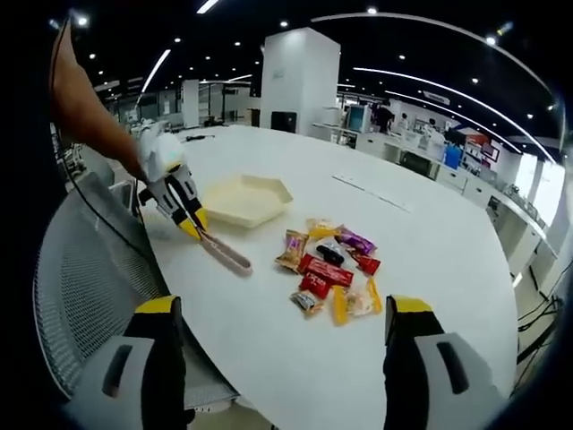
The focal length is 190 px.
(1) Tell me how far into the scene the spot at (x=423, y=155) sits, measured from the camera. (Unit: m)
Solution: 1.775 m
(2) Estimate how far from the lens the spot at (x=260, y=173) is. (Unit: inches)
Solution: 24.4 in
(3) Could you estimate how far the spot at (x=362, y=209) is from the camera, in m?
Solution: 0.465 m
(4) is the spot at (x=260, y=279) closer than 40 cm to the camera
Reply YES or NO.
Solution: YES
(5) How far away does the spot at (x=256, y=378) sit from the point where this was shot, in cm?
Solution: 14.6 cm
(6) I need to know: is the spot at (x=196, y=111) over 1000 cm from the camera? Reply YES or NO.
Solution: NO
